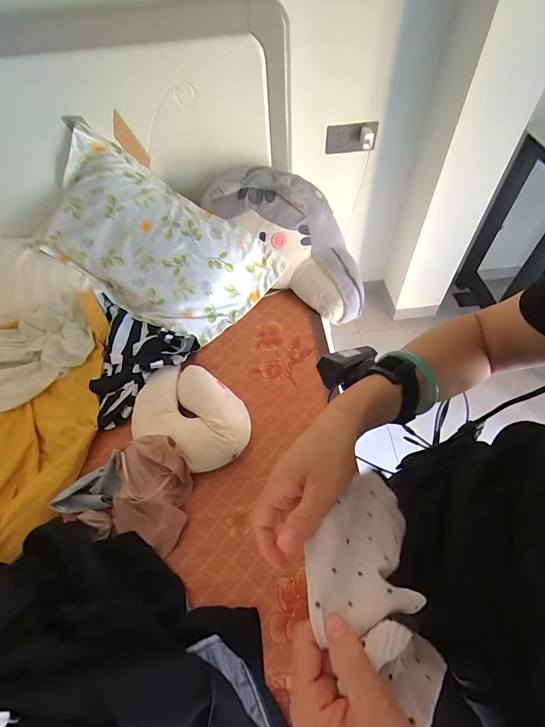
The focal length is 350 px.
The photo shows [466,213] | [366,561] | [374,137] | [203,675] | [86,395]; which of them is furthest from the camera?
[466,213]

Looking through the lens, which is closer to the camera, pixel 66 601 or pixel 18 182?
pixel 66 601

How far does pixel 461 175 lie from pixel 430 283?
57.7 centimetres

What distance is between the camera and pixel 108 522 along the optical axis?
0.763 meters

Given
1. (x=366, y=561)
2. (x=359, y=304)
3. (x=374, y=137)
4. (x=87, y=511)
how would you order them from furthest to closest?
(x=374, y=137)
(x=359, y=304)
(x=87, y=511)
(x=366, y=561)

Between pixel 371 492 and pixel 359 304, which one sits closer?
pixel 371 492

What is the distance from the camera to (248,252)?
1047 mm

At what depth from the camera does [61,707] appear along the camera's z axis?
0.480 meters

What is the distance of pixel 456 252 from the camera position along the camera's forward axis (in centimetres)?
158.4

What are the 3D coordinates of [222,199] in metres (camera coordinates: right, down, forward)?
(-0.152, -0.501, 1.065)

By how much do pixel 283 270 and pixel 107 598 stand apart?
913 millimetres

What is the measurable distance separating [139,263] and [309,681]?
1.085 metres

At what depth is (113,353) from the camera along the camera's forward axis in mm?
1031

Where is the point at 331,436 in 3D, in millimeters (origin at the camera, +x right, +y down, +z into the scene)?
(48, 60, 287)

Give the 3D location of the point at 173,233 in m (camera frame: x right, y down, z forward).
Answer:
(-0.295, -0.386, 1.033)

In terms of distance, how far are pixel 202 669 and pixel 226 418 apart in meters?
0.436

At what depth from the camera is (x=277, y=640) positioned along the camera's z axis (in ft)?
2.069

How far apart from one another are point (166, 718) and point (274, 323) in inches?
34.14

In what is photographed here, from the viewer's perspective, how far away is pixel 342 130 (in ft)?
3.898

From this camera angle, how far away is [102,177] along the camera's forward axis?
3.471 ft

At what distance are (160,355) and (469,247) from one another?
145.9 cm

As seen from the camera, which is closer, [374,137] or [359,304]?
[359,304]

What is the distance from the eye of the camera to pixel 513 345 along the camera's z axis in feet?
1.179
